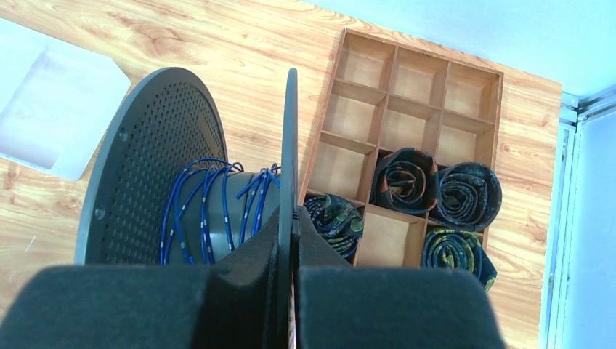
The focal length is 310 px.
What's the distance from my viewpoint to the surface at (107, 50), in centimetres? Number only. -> 48.5
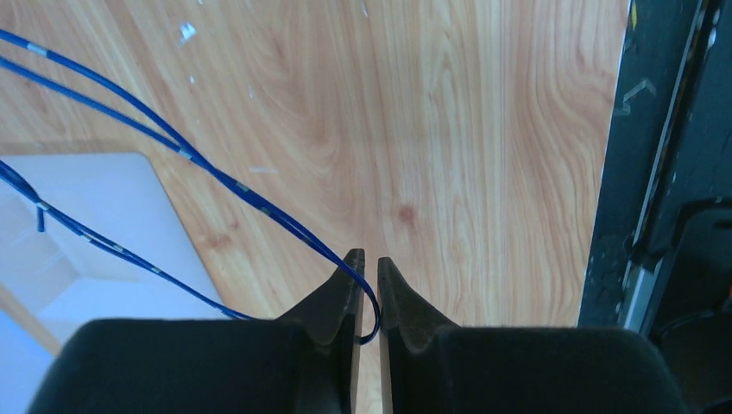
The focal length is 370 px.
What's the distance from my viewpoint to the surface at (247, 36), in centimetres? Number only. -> 20.8
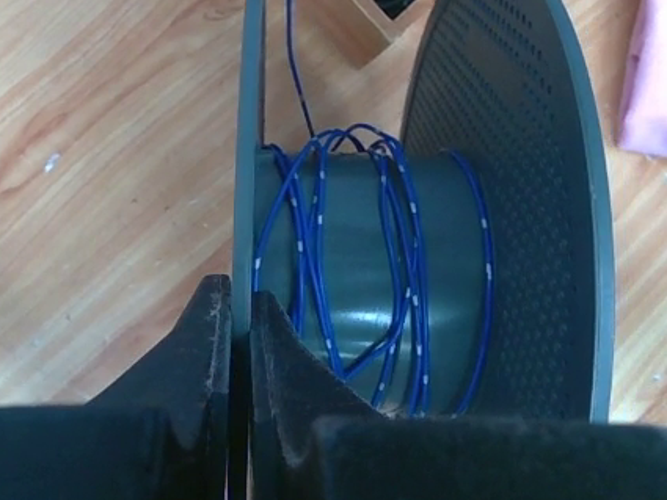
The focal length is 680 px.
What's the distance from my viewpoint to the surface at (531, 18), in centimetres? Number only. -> 14.9
